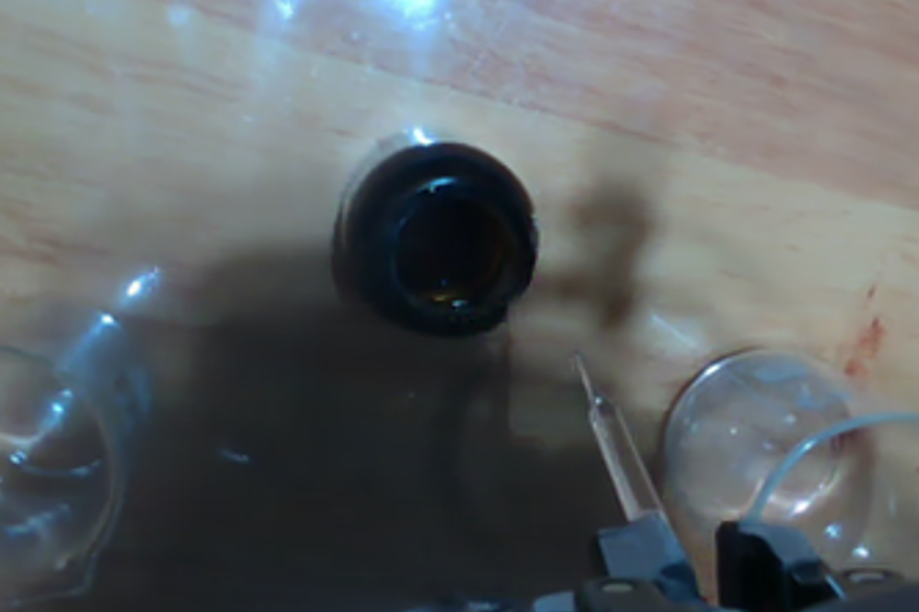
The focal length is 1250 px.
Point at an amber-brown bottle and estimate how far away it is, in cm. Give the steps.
Position in the image: (437, 227)
Edge pixels: (343, 205), (534, 269)
Size in pixels = √((534 - 343)² + (269 - 205)²) = 201 px
Actual size ≈ 5.6 cm
Distance from the camera = focal length × actual size / size in pixels = 1250 × 5.6 / 201 = 34.8 cm
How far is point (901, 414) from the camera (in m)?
0.443
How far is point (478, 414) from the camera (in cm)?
43.5
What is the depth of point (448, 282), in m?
0.325
